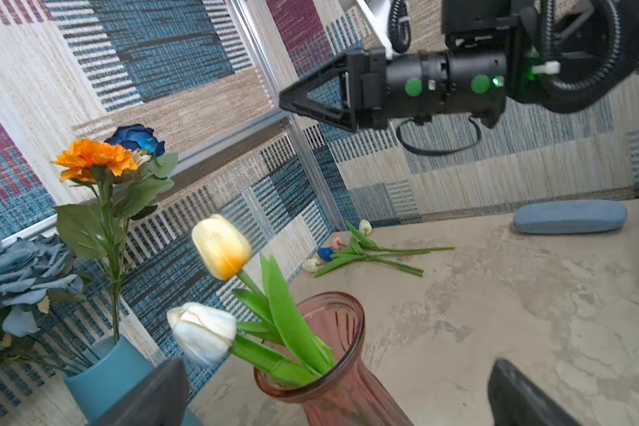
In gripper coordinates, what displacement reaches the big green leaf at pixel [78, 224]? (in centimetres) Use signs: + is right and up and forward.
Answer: [-31.7, -11.9, 28.2]
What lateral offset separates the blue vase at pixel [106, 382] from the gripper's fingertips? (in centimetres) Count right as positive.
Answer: -27.7
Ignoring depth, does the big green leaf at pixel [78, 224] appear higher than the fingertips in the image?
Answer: yes
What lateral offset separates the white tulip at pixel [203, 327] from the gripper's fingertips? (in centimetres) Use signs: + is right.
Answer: -8.2
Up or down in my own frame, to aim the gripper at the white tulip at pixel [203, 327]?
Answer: down
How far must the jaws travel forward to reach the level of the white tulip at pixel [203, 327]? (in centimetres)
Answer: 8.5
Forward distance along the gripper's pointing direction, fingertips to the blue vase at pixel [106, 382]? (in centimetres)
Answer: 19.4
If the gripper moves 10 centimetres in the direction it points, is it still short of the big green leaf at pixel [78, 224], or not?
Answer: yes
